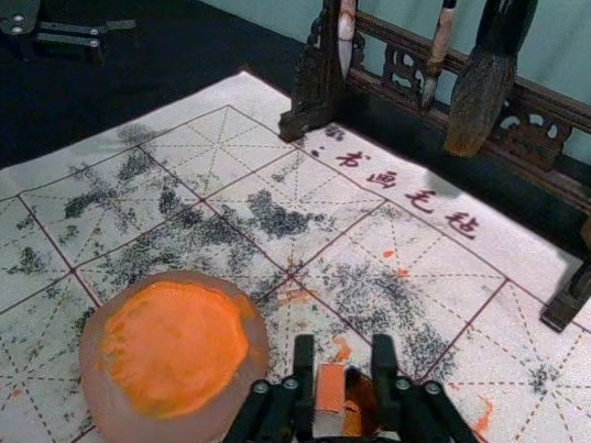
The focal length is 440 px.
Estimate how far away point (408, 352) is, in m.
0.241
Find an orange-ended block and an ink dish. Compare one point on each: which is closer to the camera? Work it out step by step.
Orange-ended block: pixel (331, 390), depth ≈ 14.1 cm
Ink dish: pixel (175, 361), depth ≈ 21.7 cm
Compare the depths: 14.1 < 21.7
Closer to the camera: orange-ended block
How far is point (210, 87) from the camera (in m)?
0.451
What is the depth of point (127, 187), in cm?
33.7
